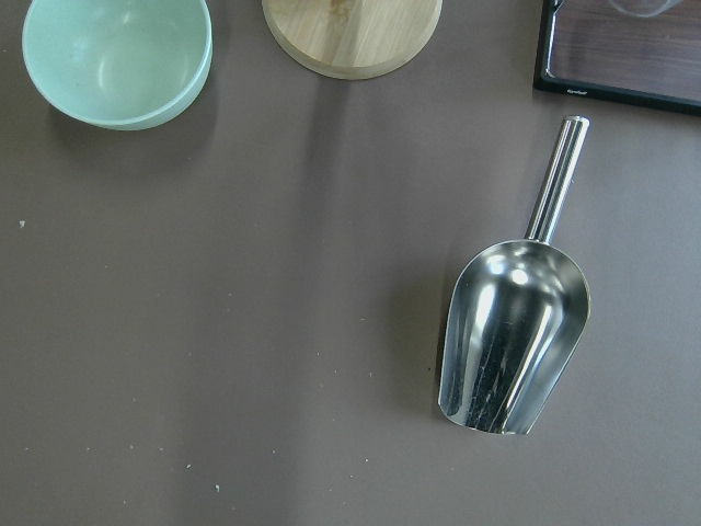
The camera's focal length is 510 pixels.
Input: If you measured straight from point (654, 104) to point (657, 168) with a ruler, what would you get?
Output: About 2.1 in
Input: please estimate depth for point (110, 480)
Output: About 14.9 in
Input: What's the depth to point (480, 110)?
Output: About 16.4 in
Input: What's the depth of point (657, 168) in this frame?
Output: About 16.3 in
